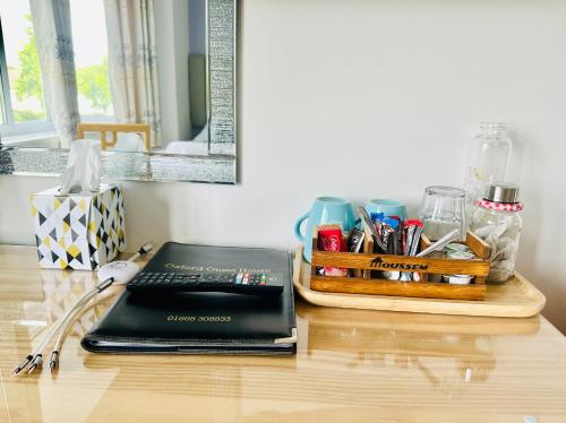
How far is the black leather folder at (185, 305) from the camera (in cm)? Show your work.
Opposite edges: (81, 340), (296, 340)
Actual span: about 32.3 cm
Span in the image = 296 - 81 = 215 px
Focal length: about 390 px
Depth = focal length * actual span / span in the image = 390 * 32.3 / 215 = 58.6 cm
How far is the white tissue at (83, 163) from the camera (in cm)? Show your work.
Opposite edges: (79, 139), (79, 192)
Actual span: about 11.3 cm
Span in the image = 192 - 139 = 53 px
Depth = focal length * actual span / span in the image = 390 * 11.3 / 53 = 83.2 cm
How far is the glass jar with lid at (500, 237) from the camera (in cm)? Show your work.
Opposite edges: (498, 182), (492, 282)
Actual span: about 19.9 cm
Span in the image = sqrt((498 - 492)^2 + (282 - 182)^2) = 100 px
Depth = focal length * actual span / span in the image = 390 * 19.9 / 100 = 77.6 cm
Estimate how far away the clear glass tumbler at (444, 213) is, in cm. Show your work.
Opposite edges: (434, 185), (434, 241)
Actual span: about 11.7 cm
Span in the image = 241 - 185 = 56 px
Depth = focal length * actual span / span in the image = 390 * 11.7 / 56 = 81.5 cm
